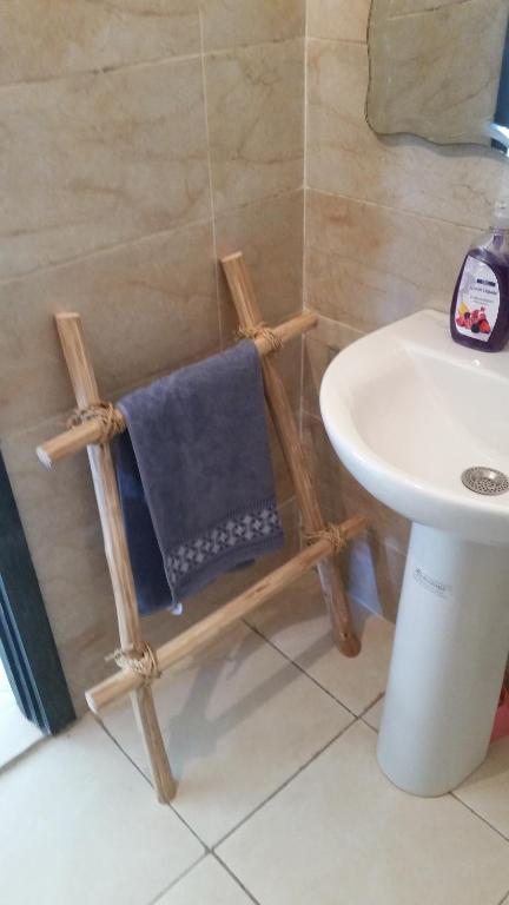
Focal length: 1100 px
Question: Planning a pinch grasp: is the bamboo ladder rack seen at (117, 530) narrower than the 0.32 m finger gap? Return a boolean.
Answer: false

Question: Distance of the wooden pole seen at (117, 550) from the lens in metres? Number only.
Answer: 1.73

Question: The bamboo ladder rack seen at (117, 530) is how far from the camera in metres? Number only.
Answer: 1.72

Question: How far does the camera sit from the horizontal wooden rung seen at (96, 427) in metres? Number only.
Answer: 1.64

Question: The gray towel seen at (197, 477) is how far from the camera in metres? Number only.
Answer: 1.80

